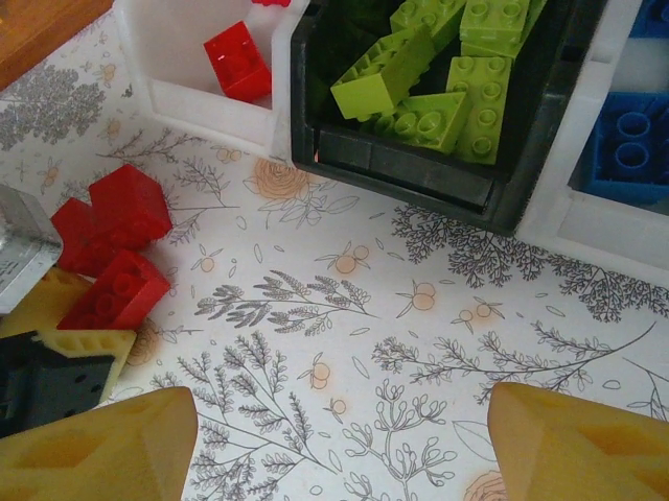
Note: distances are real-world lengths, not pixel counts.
The direct distance between the spot at [590, 334] and the spot at [329, 346] works out to 12.8 centimeters.
Seen from the camera, the spot at [329, 346] lies at a depth of 22.2 centimeters.
The depth of the spot at [313, 333] is 22.6 centimeters.
Relative to the camera, the spot at [609, 204] sits at a depth of 16.1 centimeters.
The range from the camera to the spot at [120, 137] is 30.9 centimeters.
